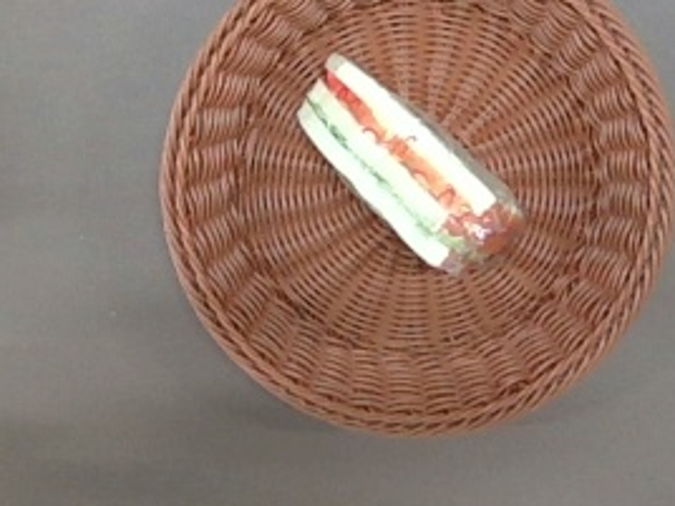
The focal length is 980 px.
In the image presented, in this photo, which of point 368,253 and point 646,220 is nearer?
point 646,220

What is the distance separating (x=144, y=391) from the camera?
0.64m

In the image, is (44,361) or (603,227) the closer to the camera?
(603,227)

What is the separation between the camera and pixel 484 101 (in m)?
0.58

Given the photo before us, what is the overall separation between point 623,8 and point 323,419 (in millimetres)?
319

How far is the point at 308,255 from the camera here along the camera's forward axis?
23.91 inches

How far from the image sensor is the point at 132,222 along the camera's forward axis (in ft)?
2.03

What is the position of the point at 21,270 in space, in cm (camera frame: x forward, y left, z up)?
(62.8, 20.1, -1.1)

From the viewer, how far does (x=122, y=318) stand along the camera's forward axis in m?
0.63

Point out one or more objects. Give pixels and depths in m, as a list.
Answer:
- sandwich [411, 162]: 0.507 m
- basket [238, 250]: 0.599 m

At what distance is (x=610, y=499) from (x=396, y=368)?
0.573ft

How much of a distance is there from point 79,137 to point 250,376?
0.609 feet

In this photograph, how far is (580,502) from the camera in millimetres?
643

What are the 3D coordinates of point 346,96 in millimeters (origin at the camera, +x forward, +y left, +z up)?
(546, -5, 87)

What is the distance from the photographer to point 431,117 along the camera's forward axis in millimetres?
575

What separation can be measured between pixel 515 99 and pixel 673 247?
14.1cm

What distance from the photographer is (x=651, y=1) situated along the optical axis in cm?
58.6
